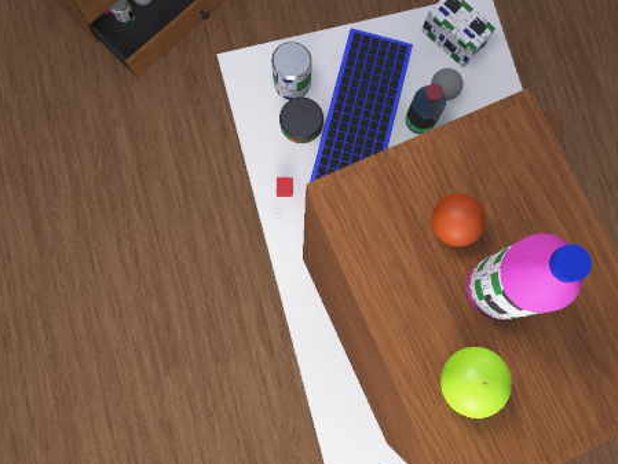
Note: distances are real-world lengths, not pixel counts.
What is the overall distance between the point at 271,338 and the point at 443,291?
147.1 centimetres

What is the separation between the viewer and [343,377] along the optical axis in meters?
1.26

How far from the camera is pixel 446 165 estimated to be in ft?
2.50

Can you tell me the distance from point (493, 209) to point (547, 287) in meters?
0.20

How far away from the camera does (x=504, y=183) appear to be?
76.1cm

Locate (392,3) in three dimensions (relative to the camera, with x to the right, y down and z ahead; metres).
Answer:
(0.293, -0.797, 2.370)

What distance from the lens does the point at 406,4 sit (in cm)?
237.0

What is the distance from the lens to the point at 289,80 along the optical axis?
125.4 centimetres

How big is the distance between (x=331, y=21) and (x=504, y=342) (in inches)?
72.29

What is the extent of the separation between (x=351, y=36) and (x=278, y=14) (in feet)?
3.51

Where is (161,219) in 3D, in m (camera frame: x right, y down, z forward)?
(-0.471, -0.040, 2.222)

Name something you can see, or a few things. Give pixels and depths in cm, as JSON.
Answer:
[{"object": "ball", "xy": [449, 81], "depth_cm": 130.1}, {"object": "bottle", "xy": [425, 109], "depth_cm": 123.3}, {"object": "can", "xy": [291, 70], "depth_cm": 124.8}]

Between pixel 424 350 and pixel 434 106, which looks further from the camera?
pixel 434 106

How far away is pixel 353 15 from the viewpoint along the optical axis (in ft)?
7.74

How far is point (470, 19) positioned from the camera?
4.284ft

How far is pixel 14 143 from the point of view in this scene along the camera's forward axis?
2259 millimetres
